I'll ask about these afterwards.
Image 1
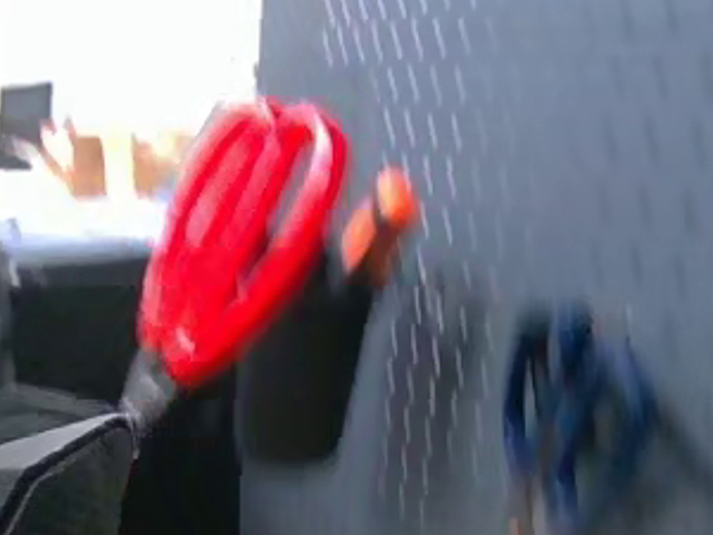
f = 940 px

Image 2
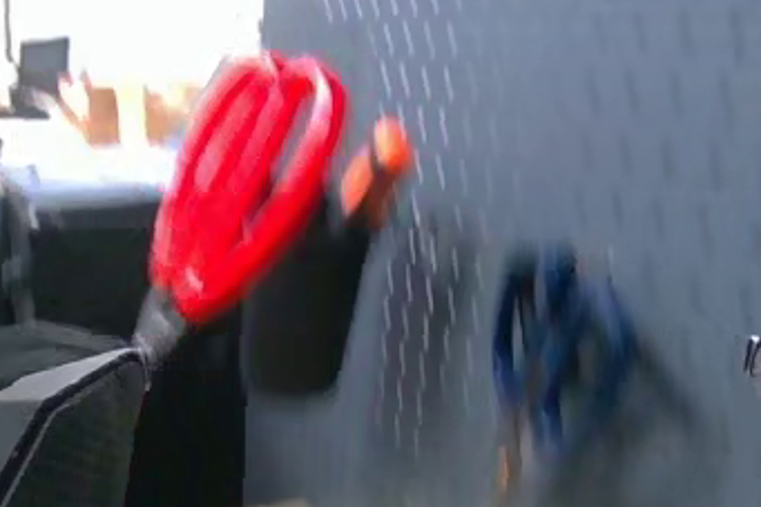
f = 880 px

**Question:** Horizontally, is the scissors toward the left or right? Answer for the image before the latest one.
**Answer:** left

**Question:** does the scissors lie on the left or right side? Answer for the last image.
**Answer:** left

